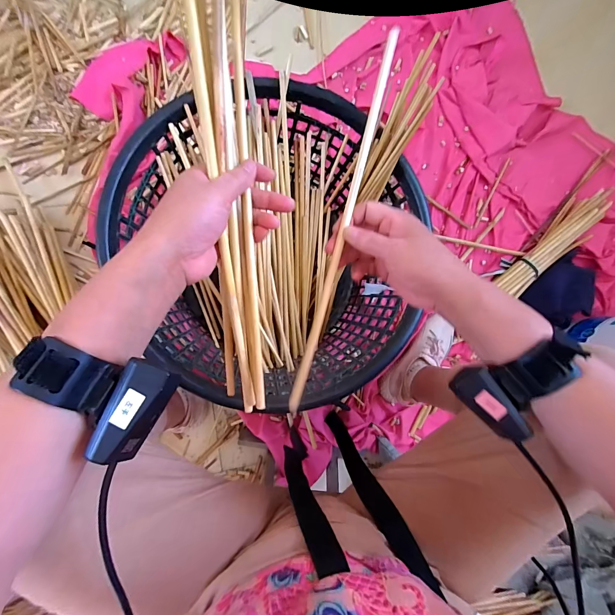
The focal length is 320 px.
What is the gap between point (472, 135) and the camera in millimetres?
783

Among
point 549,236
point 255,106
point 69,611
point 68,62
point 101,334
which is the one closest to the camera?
point 101,334

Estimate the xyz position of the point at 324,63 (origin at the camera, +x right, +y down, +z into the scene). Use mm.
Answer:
(38, -569, 759)

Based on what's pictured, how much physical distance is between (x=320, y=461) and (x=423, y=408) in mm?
269

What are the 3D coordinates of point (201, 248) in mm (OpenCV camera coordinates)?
(-82, -45, 249)

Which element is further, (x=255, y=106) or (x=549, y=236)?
(x=549, y=236)

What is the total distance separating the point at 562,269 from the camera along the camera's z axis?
766mm

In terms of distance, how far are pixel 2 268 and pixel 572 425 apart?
2.810 ft

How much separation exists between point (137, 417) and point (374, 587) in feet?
0.676

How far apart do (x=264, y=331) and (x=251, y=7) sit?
29.13 inches

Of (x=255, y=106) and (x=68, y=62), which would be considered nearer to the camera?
(x=255, y=106)

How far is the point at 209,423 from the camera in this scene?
26.94 inches

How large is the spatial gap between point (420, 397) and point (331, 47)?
0.818m

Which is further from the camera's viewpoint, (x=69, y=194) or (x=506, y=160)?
(x=506, y=160)

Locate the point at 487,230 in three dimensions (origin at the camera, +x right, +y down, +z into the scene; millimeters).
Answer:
(435, -187, 781)

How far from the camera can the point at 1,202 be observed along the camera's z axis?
601mm

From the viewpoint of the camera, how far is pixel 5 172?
64.5 centimetres

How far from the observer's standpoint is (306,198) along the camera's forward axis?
57.8 cm

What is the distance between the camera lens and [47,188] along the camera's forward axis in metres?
0.667

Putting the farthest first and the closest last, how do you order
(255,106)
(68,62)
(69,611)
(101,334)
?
(68,62) > (255,106) > (69,611) > (101,334)

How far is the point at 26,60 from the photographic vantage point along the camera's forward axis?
0.658m

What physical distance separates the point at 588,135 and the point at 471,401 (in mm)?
957

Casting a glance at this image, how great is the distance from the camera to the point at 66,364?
8.05 inches
